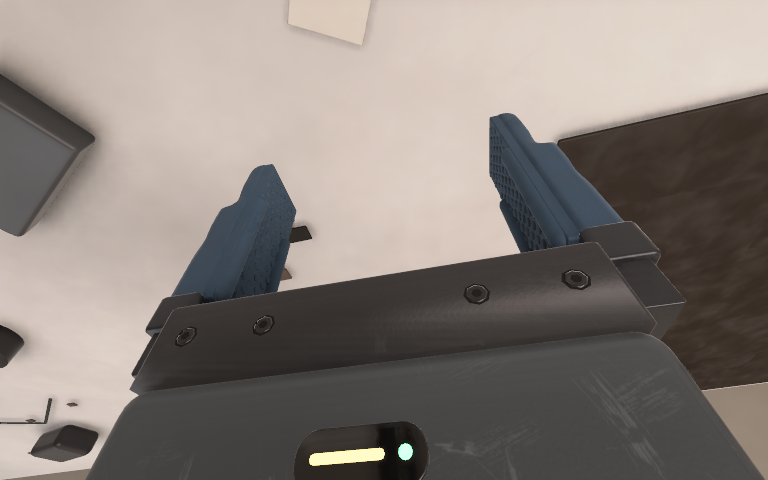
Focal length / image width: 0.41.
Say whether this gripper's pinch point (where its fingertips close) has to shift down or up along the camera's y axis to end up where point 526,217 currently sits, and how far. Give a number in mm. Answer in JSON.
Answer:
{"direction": "down", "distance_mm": 25}

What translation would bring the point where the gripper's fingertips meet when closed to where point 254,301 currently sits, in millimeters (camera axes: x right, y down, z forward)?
(-28, 47, -77)

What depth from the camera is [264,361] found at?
2.40 inches

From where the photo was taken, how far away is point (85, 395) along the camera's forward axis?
667 millimetres

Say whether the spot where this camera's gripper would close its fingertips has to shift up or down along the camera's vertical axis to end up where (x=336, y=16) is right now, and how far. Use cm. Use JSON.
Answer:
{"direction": "up", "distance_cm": 13.9}

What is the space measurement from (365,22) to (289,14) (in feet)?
0.191

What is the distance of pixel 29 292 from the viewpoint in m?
0.452

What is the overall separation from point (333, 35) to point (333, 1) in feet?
0.072

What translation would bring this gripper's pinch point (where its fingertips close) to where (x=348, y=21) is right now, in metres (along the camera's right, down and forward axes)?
(-0.027, -0.137, 0.104)

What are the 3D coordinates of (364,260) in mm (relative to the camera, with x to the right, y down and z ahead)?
(-26, 27, 437)

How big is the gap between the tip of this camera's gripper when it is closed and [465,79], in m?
0.191

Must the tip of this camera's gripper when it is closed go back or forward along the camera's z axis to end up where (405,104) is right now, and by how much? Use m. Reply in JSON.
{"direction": "forward", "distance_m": 0.152}

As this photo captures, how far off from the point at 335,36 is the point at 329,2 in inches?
0.87

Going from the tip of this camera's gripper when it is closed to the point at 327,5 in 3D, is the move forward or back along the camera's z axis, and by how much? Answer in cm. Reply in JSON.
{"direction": "forward", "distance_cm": 9.7}

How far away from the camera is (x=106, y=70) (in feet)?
0.895

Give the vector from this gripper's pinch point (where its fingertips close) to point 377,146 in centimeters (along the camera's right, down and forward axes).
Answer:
(-0.6, -6.1, 17.8)

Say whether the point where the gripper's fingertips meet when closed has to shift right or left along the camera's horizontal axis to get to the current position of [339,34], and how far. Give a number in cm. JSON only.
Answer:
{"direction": "left", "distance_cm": 3.5}

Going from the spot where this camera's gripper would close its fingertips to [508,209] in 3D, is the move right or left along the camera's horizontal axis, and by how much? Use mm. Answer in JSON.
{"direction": "right", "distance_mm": 48}

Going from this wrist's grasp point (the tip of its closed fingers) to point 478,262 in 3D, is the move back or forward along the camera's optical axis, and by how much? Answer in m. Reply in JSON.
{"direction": "back", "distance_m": 0.083}

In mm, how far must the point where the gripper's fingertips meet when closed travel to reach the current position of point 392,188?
214
